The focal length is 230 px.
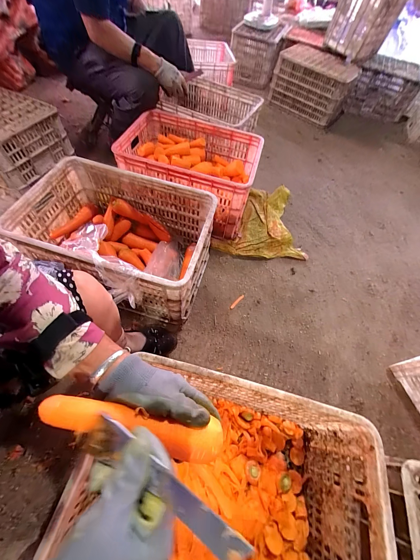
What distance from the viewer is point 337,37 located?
5.471 feet

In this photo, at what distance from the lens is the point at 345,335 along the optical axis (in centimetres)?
82.6

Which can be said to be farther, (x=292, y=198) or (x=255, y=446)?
(x=292, y=198)

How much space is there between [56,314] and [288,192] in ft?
3.64

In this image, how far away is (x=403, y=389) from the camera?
74.9 centimetres

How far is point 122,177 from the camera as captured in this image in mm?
736

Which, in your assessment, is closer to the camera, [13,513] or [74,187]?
[13,513]

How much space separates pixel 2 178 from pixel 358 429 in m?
1.32

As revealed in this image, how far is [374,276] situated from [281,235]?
0.42 metres

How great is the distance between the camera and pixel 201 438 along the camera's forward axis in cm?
27.8

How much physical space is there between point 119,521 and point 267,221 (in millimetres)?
1009

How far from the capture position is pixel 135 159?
79.4cm

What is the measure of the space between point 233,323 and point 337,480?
46.3 centimetres

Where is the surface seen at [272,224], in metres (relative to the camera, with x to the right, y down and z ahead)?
(0.271, -0.241, 1.002)

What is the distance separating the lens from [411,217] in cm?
116.1

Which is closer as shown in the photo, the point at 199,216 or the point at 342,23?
the point at 199,216

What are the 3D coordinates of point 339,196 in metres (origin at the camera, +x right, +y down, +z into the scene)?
(0.687, -0.443, 1.222)

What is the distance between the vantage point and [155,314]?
0.78 metres

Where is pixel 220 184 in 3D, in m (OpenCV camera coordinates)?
(0.036, -0.325, 0.785)

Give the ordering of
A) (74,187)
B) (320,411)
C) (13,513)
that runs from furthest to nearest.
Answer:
(74,187) → (13,513) → (320,411)

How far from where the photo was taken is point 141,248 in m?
0.82

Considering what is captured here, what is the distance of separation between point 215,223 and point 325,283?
0.50 m

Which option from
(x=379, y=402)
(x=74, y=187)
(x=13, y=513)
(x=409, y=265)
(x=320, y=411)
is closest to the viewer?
(x=320, y=411)
